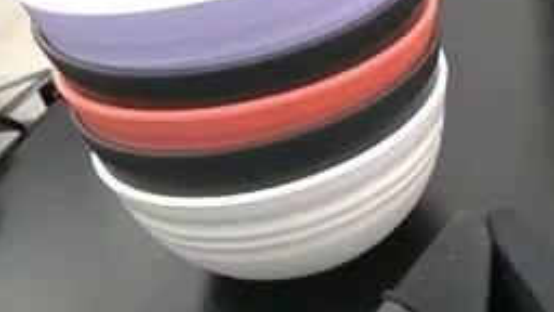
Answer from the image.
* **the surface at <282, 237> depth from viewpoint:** 23.8 centimetres
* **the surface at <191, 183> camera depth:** 23.8 centimetres
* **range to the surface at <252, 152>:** 22.6 centimetres
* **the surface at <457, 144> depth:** 34.9 centimetres
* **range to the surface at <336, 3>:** 21.0 centimetres
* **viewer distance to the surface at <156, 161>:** 23.6 centimetres
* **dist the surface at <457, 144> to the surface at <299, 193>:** 14.5 centimetres
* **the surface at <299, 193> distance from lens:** 23.3 centimetres
